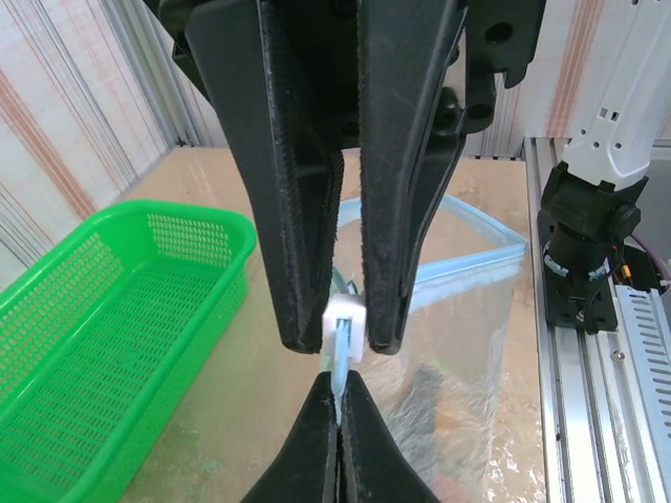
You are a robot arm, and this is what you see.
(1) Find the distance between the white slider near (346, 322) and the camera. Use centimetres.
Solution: That's 8.7 centimetres.
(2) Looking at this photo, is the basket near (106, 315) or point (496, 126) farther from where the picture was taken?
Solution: Point (496, 126) is farther.
